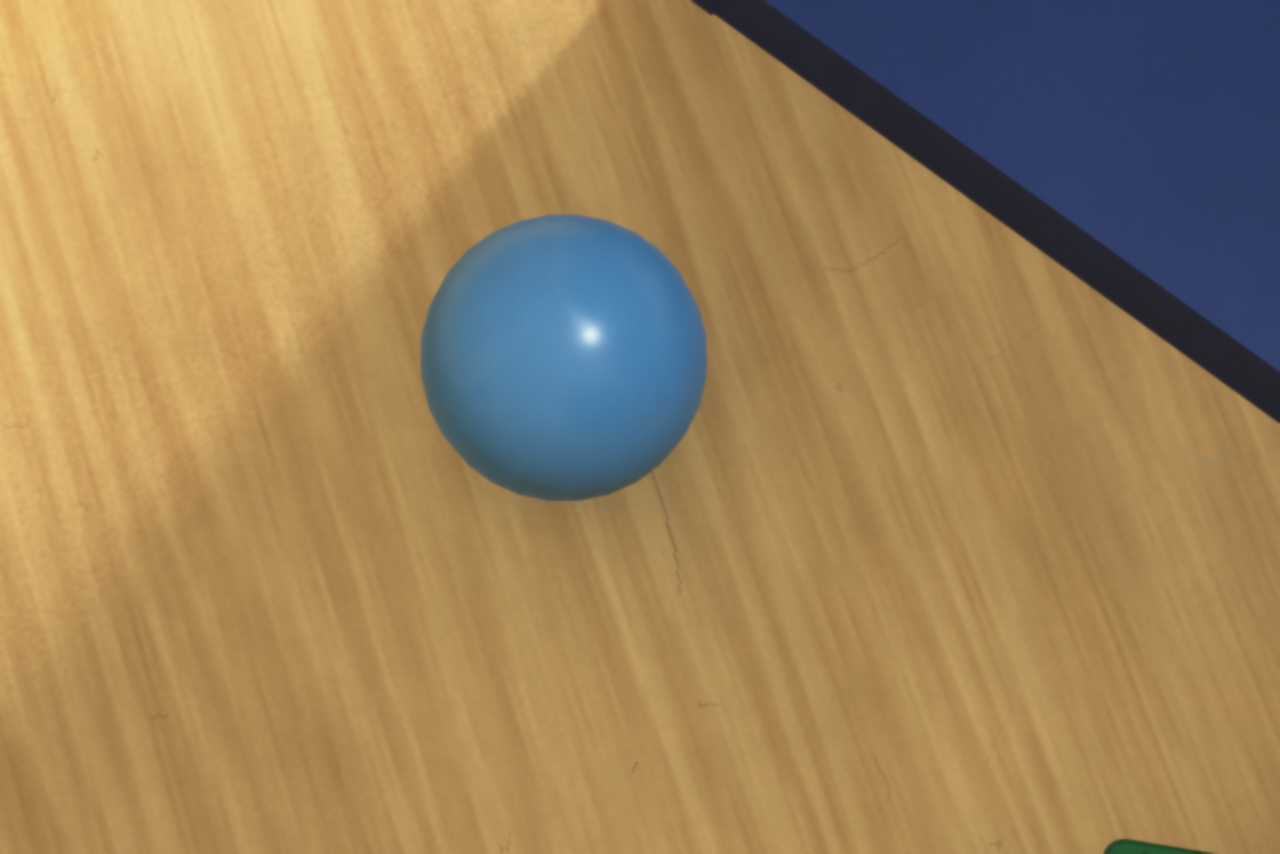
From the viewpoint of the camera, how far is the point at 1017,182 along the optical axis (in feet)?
2.020

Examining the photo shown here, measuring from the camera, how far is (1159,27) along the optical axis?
2.057 feet

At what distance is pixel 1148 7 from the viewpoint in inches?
24.74

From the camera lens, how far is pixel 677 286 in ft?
1.929

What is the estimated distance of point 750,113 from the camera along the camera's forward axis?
2.092ft

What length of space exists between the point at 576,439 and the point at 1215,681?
0.104 meters

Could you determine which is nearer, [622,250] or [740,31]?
[622,250]

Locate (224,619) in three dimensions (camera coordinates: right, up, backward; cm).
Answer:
(-6.2, -2.9, -60.2)

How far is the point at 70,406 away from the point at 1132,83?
172mm

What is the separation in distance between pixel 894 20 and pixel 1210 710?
0.391 feet

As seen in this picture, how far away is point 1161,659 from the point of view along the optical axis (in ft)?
1.970

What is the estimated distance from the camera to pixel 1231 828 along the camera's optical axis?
0.590m

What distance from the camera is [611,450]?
58.2 cm

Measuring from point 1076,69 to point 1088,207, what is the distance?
0.079 ft

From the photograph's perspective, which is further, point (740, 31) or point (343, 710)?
point (740, 31)

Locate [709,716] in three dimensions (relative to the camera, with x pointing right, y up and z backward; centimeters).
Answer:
(1.0, -4.3, -59.6)
